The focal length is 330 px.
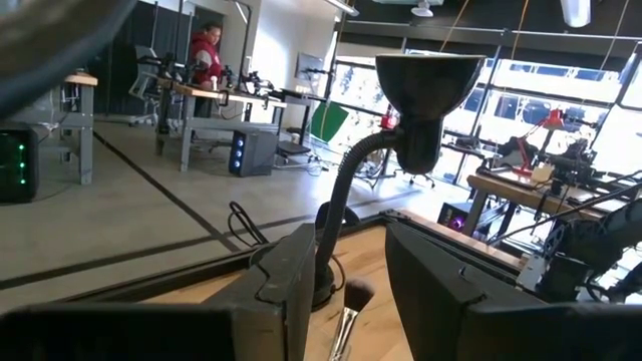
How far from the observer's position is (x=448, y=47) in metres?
3.990

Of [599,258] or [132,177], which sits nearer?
[599,258]

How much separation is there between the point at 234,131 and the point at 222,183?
578 mm

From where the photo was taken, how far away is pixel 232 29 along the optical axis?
409.1cm

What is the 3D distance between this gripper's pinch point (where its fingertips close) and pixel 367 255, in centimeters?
52.5

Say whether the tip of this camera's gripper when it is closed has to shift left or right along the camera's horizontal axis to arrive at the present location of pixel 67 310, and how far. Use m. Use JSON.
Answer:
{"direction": "left", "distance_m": 0.038}

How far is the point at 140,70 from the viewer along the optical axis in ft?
12.670

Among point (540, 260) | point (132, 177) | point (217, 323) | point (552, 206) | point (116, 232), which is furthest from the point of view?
point (132, 177)

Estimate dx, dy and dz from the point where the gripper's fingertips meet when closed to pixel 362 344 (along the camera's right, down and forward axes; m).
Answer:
(0.038, 0.175, 0.281)

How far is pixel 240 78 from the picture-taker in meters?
3.580

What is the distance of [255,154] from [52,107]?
172.2 cm

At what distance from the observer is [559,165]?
1.943 m

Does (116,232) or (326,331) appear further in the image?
(116,232)

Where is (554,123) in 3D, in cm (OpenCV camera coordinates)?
(175.0, -45.2, 243.6)

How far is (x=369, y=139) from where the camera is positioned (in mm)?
416

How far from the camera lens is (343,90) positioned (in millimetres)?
4907

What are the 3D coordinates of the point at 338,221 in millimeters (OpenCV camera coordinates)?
(20, 50, 431)

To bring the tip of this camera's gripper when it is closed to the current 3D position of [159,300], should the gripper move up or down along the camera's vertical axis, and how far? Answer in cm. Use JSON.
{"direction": "down", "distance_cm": 12.1}

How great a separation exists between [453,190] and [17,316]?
13.944 ft

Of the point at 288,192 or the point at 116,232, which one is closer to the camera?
the point at 116,232

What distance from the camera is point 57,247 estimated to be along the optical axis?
1.752 metres

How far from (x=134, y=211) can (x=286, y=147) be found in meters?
2.037

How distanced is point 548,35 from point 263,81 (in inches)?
121.65

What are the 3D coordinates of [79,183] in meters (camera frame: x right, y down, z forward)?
(-1.930, -0.004, 2.552)

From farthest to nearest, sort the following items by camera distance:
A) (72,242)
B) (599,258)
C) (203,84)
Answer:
(203,84) > (72,242) > (599,258)

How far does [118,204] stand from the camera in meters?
2.366

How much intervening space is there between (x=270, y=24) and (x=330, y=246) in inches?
169.33
